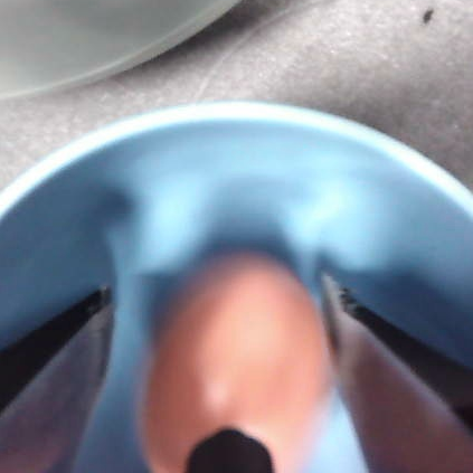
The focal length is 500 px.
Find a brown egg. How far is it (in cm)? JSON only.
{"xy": [242, 360], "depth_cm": 11.1}
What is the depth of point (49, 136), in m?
0.164
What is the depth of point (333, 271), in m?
0.134
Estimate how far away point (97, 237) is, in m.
0.129
